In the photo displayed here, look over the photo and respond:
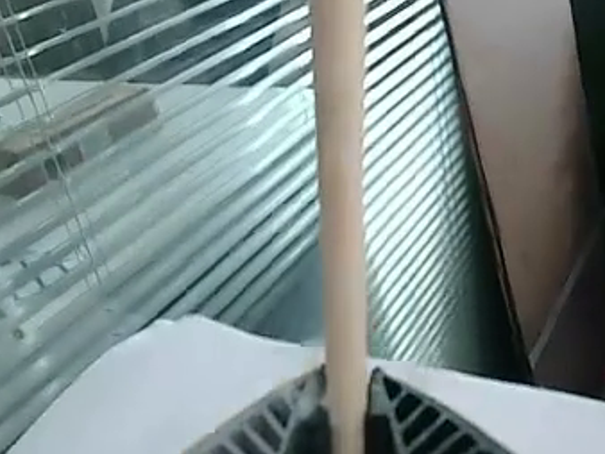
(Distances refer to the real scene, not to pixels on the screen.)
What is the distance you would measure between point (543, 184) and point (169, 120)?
0.807 metres

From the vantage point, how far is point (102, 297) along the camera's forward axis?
622 mm

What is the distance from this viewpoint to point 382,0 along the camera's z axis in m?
0.939

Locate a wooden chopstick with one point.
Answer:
(335,72)

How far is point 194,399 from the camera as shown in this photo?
533mm

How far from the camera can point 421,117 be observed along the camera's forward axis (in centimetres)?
103.0

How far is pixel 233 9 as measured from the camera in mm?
728

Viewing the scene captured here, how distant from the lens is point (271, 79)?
77.5 cm

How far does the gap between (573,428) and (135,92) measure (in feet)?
1.331

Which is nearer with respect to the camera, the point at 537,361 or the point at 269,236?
the point at 269,236

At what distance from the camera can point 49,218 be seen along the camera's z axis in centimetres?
58.2

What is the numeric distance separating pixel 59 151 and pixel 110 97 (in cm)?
6.0

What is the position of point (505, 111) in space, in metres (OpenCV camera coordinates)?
(0.301, -0.171, 1.186)

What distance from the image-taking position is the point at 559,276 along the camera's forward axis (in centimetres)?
135.1

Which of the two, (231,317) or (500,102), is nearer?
(231,317)

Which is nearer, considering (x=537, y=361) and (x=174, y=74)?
(x=174, y=74)

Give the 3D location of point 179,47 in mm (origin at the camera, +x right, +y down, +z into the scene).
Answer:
(-99, -147, 675)

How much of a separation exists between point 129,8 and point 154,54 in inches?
1.57
